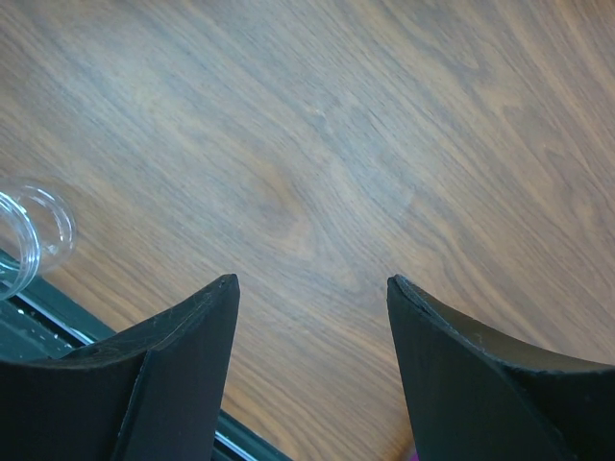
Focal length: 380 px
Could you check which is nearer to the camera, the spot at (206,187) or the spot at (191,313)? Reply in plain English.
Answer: Should be the spot at (191,313).
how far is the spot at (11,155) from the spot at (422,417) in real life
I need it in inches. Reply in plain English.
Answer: It's about 13.3 inches.
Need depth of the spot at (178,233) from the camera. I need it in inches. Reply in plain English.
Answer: It's about 12.3 inches away.
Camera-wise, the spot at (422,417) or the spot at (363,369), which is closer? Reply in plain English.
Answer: The spot at (422,417) is nearer.
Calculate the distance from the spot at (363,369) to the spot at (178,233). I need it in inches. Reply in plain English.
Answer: Roughly 8.3 inches in a straight line.
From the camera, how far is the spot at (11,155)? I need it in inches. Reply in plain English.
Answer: Maybe 11.2 inches.
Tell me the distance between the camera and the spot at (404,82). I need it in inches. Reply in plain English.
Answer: Somewhere near 11.6 inches.
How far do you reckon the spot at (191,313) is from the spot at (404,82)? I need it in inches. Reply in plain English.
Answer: About 10.3 inches, straight-line.
